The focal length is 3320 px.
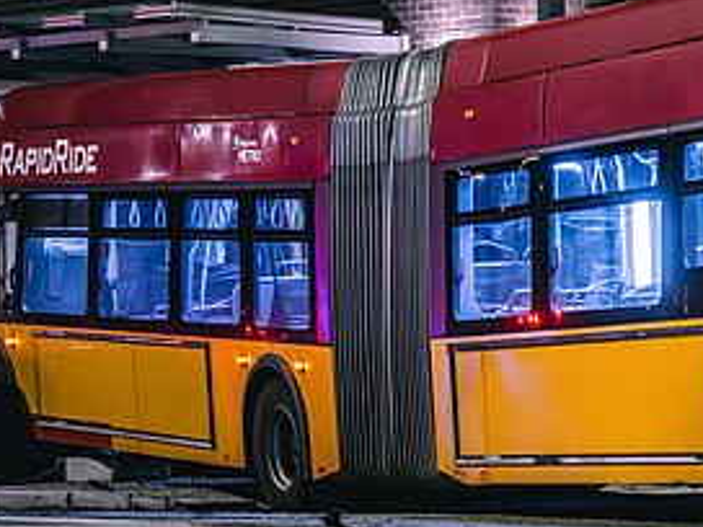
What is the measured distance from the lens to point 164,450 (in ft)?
86.5

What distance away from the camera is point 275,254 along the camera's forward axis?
82.0ft

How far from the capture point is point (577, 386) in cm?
2192

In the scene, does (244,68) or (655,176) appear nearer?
(655,176)

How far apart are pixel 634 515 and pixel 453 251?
7.51 ft

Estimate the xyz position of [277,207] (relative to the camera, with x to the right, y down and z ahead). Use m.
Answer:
(-0.56, -0.42, 25.08)

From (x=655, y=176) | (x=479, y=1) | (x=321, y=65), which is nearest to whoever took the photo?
(x=655, y=176)

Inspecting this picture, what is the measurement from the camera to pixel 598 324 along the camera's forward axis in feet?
71.3

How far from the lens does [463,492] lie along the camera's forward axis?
25.8 m

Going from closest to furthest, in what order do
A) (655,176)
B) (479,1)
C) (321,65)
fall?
(655,176) < (321,65) < (479,1)

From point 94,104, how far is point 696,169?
27.1 feet

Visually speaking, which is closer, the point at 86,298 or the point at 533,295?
the point at 533,295

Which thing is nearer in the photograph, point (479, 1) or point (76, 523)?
point (76, 523)

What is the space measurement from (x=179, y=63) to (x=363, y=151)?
7.73 m

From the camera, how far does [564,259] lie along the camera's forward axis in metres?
22.1

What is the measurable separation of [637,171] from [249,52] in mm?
9832

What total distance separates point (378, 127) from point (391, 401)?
2022mm

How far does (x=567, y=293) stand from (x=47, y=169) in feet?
24.0

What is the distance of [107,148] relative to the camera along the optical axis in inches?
1072

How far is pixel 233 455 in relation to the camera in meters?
25.3

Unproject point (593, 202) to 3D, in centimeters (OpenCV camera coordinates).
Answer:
(159, -40, 2179)

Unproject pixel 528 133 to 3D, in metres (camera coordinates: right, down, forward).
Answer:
(1.20, -0.88, 22.45)

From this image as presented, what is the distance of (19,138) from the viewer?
2874cm
